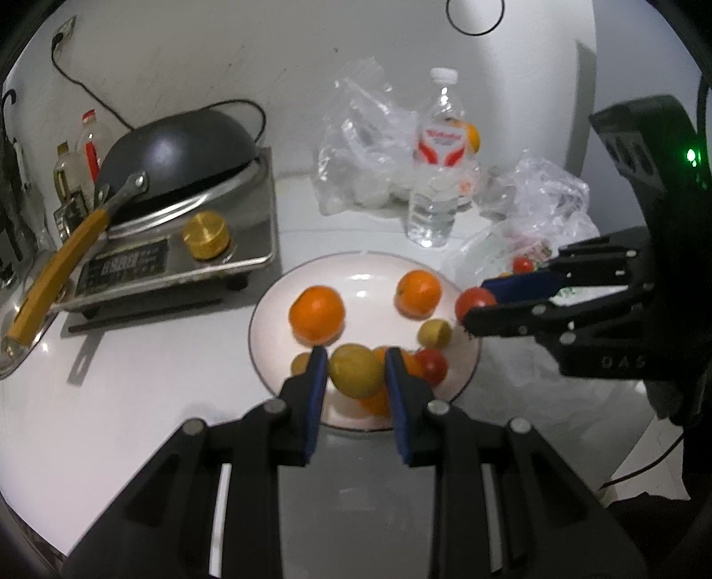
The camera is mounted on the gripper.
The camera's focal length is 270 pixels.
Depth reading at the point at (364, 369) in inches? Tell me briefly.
Maybe 4.4 inches.
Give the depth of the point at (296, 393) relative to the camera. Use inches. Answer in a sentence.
The camera is 3.4 inches from the point at (296, 393).
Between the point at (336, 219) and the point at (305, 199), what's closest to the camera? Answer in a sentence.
That's the point at (336, 219).
